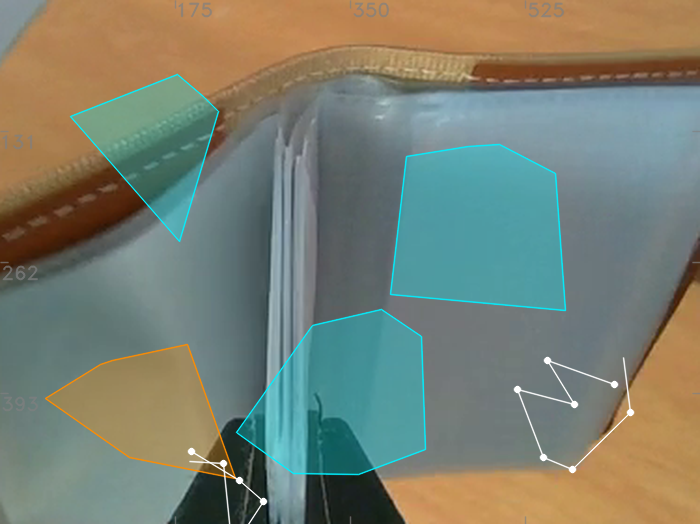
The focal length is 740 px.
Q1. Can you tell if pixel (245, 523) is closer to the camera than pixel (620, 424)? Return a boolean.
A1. True

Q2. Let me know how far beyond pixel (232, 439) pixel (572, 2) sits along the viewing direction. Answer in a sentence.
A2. The depth gap between pixel (232, 439) and the farther pixel (572, 2) is 0.367m.

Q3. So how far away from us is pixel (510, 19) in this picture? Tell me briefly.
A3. Pixel (510, 19) appears at a camera distance of 0.460m.

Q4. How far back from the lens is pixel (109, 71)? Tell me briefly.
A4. The distance from the camera to pixel (109, 71) is 0.576m.

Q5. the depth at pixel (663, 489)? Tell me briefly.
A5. In this image, the depth of pixel (663, 489) is roughly 0.342m.

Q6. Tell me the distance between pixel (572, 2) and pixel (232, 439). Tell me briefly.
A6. Measured in 3D, the distance from pixel (572, 2) to pixel (232, 439) is 0.434m.

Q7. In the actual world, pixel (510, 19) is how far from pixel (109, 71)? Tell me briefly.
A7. Straight-line distance, pixel (510, 19) to pixel (109, 71): 0.320m.

